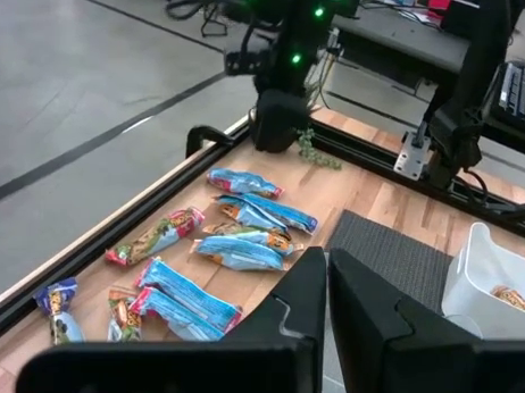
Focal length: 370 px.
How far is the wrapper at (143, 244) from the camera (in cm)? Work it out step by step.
Actual span ≈ 13.0 cm
Opposite edges: (113, 263), (200, 211)
Span in the image = √((200 − 113)² + (263 − 211)²) = 101 px
Depth = focal length × actual span ÷ span in the image = 370 × 13.0 ÷ 101 = 47.6 cm
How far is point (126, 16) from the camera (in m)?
3.30
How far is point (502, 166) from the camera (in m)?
2.43
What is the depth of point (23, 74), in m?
2.28
